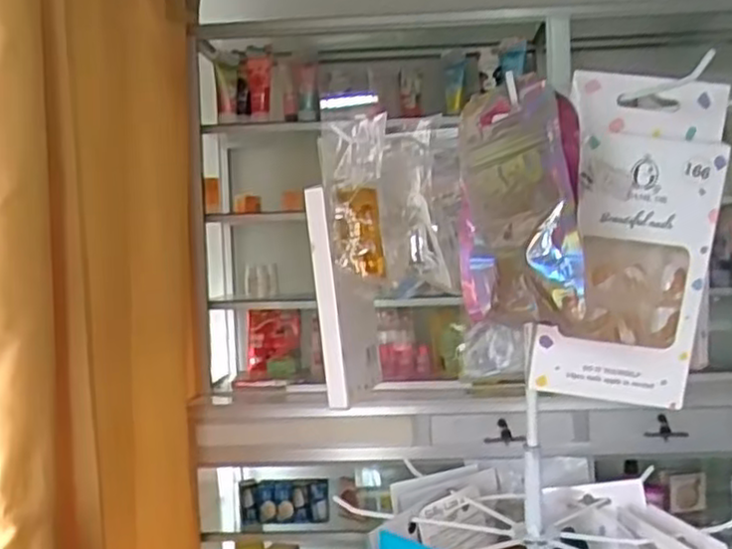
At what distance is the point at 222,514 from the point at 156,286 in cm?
83.5

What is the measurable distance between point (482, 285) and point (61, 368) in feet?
3.43

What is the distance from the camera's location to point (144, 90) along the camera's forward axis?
1.50 metres

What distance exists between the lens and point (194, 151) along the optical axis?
6.080 ft

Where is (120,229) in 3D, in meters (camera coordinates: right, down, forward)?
(-0.455, -0.084, 1.392)

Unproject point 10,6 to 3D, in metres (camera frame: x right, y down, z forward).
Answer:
(-0.497, -0.375, 1.053)

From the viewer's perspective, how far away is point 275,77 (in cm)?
195.7

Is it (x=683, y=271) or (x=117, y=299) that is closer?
(x=683, y=271)

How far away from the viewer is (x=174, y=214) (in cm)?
166.4

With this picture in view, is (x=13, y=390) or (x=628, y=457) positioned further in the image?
(x=628, y=457)

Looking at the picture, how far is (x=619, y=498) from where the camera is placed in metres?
0.45

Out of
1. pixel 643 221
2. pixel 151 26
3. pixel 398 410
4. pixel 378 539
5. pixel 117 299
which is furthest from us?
pixel 398 410

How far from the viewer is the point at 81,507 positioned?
3.993 ft

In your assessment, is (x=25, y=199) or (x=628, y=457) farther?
(x=628, y=457)

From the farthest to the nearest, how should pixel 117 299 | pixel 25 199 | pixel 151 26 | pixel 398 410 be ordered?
pixel 398 410
pixel 151 26
pixel 117 299
pixel 25 199

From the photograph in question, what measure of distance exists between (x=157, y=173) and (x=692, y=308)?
1353 mm

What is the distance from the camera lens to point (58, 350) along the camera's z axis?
3.921 feet

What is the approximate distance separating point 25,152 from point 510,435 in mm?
1200

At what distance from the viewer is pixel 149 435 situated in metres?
1.51

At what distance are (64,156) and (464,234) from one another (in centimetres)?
101.0

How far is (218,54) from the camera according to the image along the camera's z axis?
1950 mm

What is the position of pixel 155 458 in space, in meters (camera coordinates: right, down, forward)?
(-0.425, 0.373, 1.516)

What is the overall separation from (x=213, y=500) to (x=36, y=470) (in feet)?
3.33
